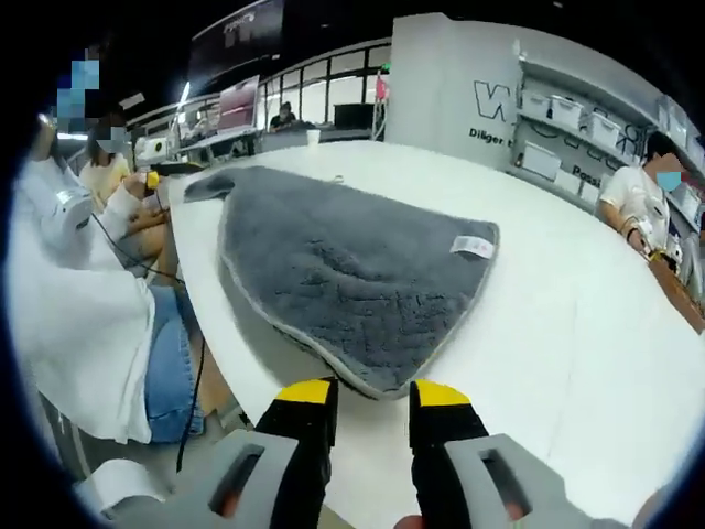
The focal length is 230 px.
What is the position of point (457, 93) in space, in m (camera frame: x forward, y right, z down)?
(1.988, 1.112, -2.166)

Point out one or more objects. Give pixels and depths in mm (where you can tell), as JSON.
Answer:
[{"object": "grey towel", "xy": [342, 259], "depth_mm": 230}, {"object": "white table", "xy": [573, 320]}]

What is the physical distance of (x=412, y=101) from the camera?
7.672ft

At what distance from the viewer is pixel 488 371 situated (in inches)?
5.78

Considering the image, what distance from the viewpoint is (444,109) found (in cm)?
220.3

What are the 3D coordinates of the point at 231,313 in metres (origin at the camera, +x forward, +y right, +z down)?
(0.181, -0.117, 0.034)

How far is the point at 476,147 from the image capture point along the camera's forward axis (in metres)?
2.25

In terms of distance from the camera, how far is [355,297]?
191 millimetres

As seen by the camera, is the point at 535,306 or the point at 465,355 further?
the point at 535,306

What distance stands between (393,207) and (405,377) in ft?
0.90

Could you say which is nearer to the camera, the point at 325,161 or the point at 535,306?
the point at 535,306

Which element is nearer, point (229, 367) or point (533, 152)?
point (229, 367)

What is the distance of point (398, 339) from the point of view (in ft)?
0.54

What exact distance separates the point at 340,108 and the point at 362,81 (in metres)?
0.75

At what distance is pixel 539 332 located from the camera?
0.17 metres

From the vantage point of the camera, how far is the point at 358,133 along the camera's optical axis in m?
2.74

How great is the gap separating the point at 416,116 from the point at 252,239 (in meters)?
3.05

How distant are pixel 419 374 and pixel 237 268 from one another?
192 millimetres
